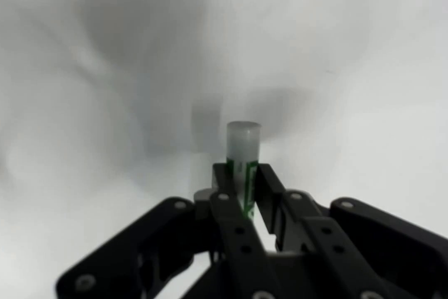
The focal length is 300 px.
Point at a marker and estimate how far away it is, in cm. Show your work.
Location: (243, 130)
Endpoints: (229, 169), (256, 171)
Size in the image = √((256 - 229)² + (171 - 169)²) = 27 px
True size ≈ 1.4 cm
Depth = focal length × true size / size in the image = 300 × 1.4 / 27 = 15.6 cm
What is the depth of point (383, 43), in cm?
18.4
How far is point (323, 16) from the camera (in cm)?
17.7
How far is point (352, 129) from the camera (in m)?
0.207
